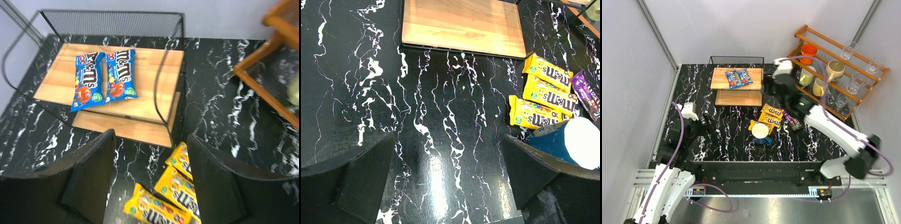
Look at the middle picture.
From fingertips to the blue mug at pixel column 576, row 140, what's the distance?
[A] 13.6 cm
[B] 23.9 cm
[B]
